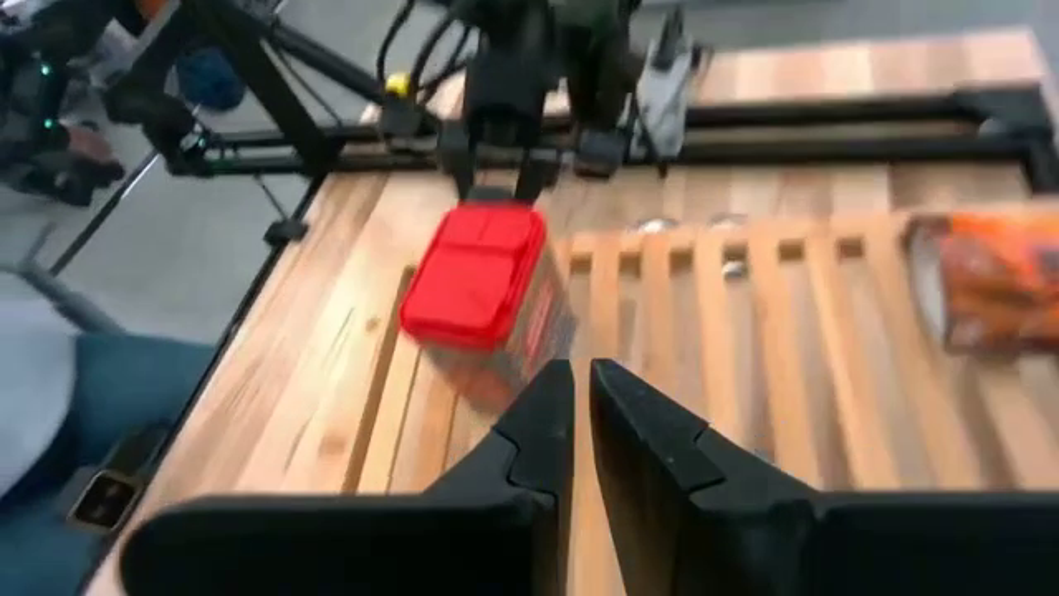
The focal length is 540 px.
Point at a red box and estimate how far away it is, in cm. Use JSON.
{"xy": [477, 275], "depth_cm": 20.3}
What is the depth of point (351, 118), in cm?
70.1
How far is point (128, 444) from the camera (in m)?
0.494
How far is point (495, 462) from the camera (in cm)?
6.3
